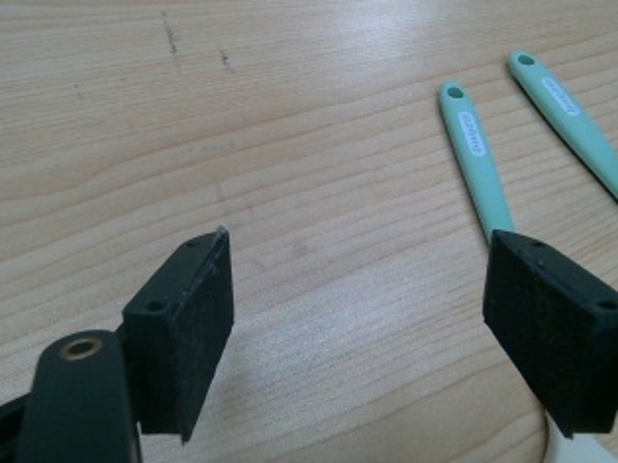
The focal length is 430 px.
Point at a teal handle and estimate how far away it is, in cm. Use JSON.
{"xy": [467, 136], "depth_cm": 17.8}
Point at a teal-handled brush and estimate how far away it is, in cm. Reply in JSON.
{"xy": [550, 97], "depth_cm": 19.5}
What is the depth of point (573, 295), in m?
0.072
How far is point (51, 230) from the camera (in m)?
0.149
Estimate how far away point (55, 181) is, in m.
0.158
